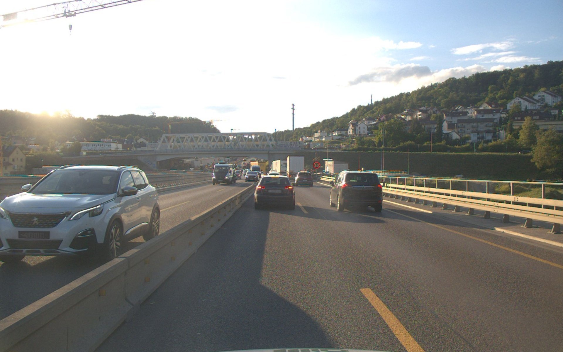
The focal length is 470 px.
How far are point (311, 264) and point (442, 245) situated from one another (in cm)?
373

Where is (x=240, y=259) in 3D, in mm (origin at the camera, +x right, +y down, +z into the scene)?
(-809, 1461, 8388)

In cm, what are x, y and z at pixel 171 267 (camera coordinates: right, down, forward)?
(-165, 130, 686)

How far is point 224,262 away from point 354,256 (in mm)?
2429

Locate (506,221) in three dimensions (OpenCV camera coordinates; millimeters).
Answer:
(6862, 1433, 14725)

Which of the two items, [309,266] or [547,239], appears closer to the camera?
[309,266]

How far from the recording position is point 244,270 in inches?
295

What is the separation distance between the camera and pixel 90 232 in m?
8.05

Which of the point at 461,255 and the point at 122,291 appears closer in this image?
the point at 122,291

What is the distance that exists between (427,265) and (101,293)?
557cm

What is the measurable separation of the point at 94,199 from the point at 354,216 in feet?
34.7

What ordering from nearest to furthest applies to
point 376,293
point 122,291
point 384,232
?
1. point 122,291
2. point 376,293
3. point 384,232

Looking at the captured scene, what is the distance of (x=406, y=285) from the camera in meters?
6.55

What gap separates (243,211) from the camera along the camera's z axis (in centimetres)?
1872

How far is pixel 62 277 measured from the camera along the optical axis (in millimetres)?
6917

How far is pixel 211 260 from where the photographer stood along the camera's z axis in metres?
8.41

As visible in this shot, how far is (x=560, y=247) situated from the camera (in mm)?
10330

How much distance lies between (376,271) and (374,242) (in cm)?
301

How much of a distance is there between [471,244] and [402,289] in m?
4.77

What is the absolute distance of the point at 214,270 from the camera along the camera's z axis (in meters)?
7.45

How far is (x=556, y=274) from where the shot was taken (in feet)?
24.3

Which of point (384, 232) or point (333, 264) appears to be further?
point (384, 232)

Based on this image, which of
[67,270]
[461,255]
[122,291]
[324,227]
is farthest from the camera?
[324,227]
